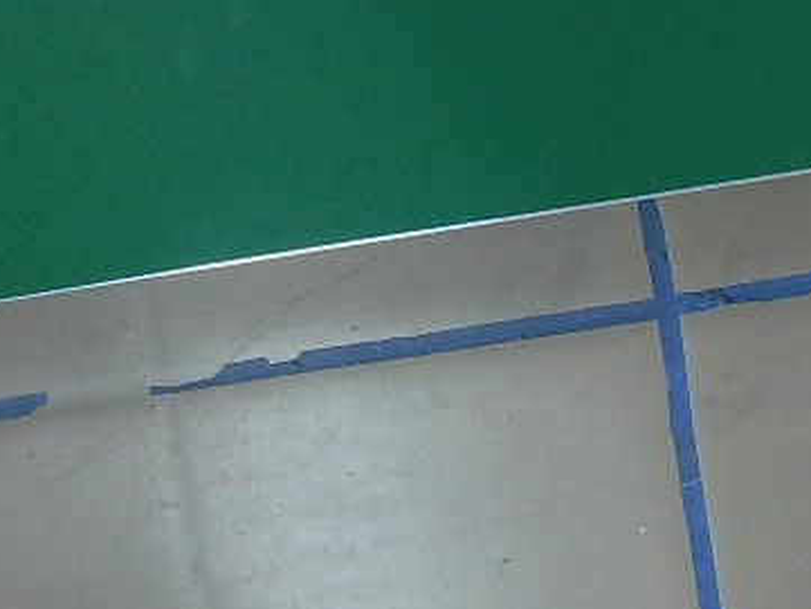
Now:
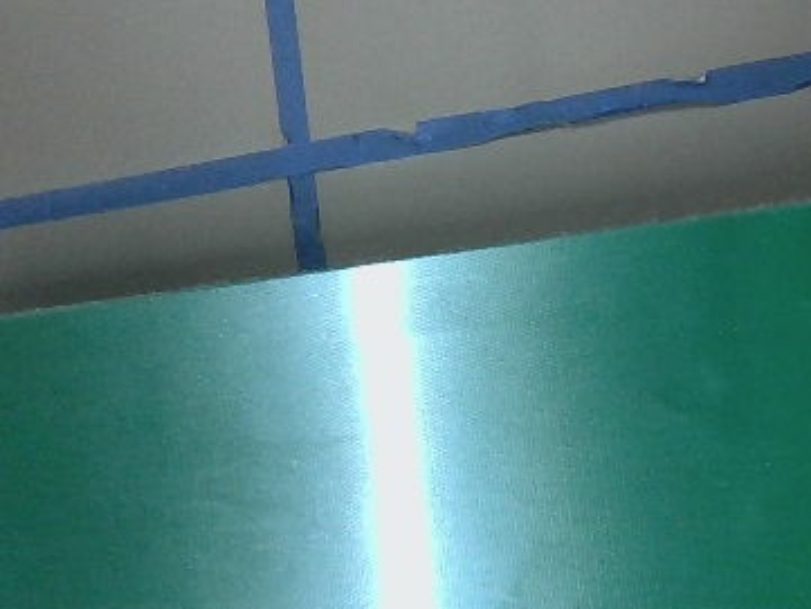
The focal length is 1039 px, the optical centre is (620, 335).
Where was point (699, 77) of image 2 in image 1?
out of view
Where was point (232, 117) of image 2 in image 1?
out of view
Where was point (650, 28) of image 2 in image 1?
out of view
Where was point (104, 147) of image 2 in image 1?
out of view
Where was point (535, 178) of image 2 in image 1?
out of view
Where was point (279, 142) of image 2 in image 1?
out of view
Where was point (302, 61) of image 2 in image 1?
out of view
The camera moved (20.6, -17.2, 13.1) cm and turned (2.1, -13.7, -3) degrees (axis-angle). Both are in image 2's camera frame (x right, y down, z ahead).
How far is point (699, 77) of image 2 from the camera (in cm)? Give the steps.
Match in image 1: out of view, so can't triangulate
Depth by eye ≈ 29.1 cm
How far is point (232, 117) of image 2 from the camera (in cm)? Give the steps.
Match in image 1: out of view, so can't triangulate
Depth by eye ≈ 33.3 cm
